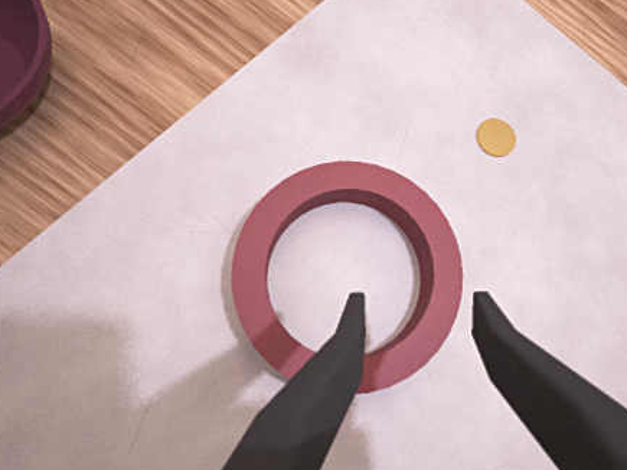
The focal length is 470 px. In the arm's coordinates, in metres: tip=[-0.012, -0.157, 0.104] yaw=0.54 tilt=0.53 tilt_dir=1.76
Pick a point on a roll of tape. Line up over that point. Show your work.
Roll of tape: at (388, 202)
Going straight down, the gripper lands at: (367, 323)
Gap right in the image ≈ 0.007 m
Gap up in the image ≈ 0.056 m
Image right, in the arm's axes = (cos(yaw), sin(yaw)) = (cos(0.54), sin(0.54)) = (0.858, 0.514)
Image up, in the arm's axes = (-sin(yaw), cos(yaw)) = (-0.514, 0.858)
Move = gap right * image right + gap up * image up = 0.007 * (0.858, 0.514) + 0.056 * (-0.514, 0.858) = (-0.023, 0.052) m
Target = tip + move = (-0.012, -0.157) + (-0.023, 0.052) = (-0.035, -0.105) m
Length of the move = sqrt((-0.023)^2 + 0.052^2) = 0.057 m
Lined up before moving (within 0.02 m)? 0.057 >= 0.02, so no
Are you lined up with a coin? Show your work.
Coin: at (496, 137)
Going straight down, the gripper lands at: (367, 323)
Gap right in the image ≈ 0.076 m
Gap up in the image ≈ 0.103 m
Image right, in the arm's axes = (cos(yaw), sin(yaw)) = (cos(0.54), sin(0.54)) = (0.858, 0.514)
Image up, in the arm's axes = (-sin(yaw), cos(yaw)) = (-0.514, 0.858)
Move = gap right * image right + gap up * image up = 0.076 * (0.858, 0.514) + 0.103 * (-0.514, 0.858) = (0.012, 0.127) m
Target = tip + move = (-0.012, -0.157) + (0.012, 0.127) = (0.000, -0.030) m
Length of the move = sqrt(0.012^2 + 0.127^2) = 0.128 m
Lined up (within 0.02 m)? 0.128 >= 0.02, so no
